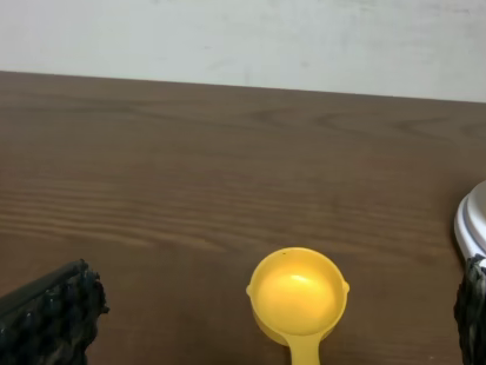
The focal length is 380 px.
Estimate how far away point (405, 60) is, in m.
0.586
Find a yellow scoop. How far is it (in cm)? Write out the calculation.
Pixel: (297, 290)
Endpoints: (274, 340), (317, 254)
Size in pixels = sqrt((317 - 274)**2 + (340 - 254)**2) = 96 px
True size ~ 6.5 cm
Distance = focal length * true size / size in pixels = 380 * 6.5 / 96 = 25.7 cm
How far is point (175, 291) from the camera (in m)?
0.282
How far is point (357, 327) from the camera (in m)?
0.265
